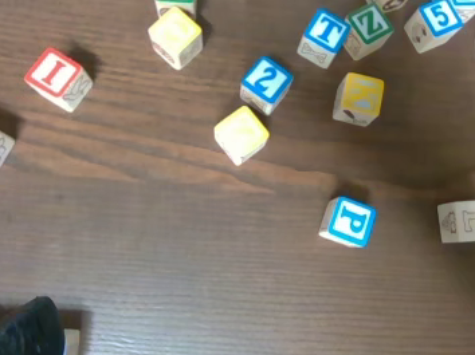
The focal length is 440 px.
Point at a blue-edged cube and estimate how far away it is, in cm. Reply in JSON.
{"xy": [349, 216], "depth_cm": 31.7}
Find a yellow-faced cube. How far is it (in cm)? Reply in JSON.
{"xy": [242, 134], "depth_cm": 32.1}
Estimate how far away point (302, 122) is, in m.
0.36
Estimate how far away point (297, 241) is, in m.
0.34
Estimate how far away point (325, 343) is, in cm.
32.9
